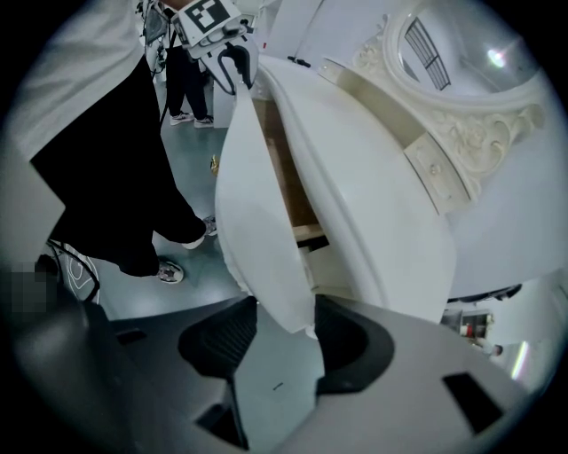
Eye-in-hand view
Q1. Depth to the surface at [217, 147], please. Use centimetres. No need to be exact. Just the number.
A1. 99

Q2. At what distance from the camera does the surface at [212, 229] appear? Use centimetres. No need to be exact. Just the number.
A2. 74

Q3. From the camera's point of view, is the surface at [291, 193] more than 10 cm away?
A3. Yes.

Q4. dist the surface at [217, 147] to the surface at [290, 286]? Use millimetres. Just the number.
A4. 1314

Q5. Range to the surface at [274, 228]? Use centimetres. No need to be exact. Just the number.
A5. 10

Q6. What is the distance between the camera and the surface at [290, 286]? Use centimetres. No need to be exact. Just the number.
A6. 9

